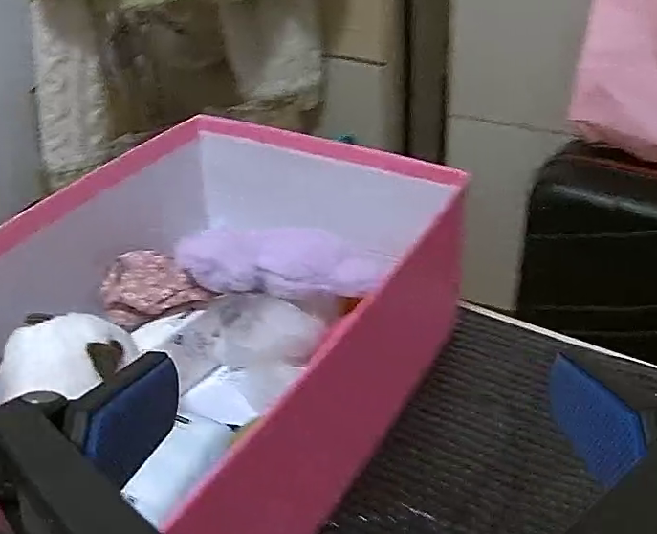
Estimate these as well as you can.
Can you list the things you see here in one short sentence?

I see an open box holding a fluffy purple item, a patterned cloth item, a white plush-like item and some packets, with a black case, a pink bag-like item and gripper jaws around it.

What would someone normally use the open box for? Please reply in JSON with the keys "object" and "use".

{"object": "open box", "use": "storing and keeping small items together"}

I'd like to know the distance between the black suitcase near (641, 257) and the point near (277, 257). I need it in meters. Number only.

0.684

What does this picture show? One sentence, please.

A gripper reaches toward an open pink box of soft items and packets that sits on a dark textured surface, with a black case behind it.

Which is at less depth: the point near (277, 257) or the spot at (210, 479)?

spot at (210, 479)

